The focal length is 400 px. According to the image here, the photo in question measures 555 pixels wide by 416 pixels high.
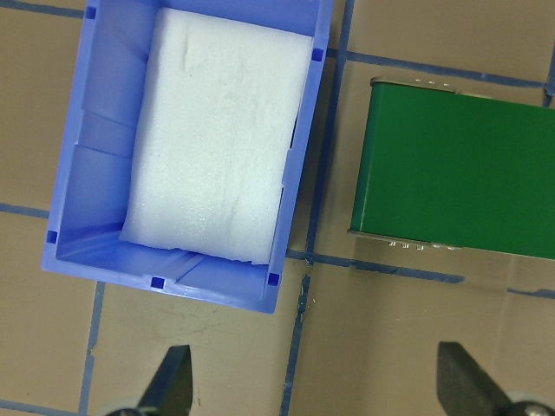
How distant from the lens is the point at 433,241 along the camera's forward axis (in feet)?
1.310

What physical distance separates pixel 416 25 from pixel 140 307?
46.2cm

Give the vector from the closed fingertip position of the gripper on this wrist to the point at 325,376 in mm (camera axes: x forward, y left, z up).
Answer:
(316, -41, -143)

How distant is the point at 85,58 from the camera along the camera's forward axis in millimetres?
333

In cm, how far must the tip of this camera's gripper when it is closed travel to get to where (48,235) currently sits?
27.5

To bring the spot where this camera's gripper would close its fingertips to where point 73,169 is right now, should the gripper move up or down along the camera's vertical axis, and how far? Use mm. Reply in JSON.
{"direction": "up", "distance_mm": 91}

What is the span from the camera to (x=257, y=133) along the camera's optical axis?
1.438ft

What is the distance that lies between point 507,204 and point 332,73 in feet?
0.771

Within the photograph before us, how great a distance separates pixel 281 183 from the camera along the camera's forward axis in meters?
0.440

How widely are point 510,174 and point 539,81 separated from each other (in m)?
0.149

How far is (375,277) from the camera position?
472mm

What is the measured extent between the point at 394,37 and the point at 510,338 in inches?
14.90

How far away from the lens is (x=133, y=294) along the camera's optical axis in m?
0.476

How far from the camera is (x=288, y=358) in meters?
0.477

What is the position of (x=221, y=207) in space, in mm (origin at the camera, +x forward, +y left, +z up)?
(441, 66, 0)

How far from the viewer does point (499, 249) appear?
15.67 inches

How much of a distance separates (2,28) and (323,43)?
396 mm

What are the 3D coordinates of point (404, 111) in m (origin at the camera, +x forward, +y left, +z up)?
(0.396, -0.122, 0.095)

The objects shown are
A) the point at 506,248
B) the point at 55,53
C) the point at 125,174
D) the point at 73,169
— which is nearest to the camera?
the point at 73,169

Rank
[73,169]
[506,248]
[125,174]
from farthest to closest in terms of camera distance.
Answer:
1. [125,174]
2. [506,248]
3. [73,169]

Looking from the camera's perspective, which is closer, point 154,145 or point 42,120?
point 154,145

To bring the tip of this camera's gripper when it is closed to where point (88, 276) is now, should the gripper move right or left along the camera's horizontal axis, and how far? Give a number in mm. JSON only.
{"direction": "left", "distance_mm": 175}

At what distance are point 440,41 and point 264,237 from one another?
30.3 cm

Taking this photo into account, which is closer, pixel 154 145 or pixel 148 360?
pixel 154 145

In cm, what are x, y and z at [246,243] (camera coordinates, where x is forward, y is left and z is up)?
(44.2, 3.8, -4.0)

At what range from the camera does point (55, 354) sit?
48.0cm

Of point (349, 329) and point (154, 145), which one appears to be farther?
point (349, 329)
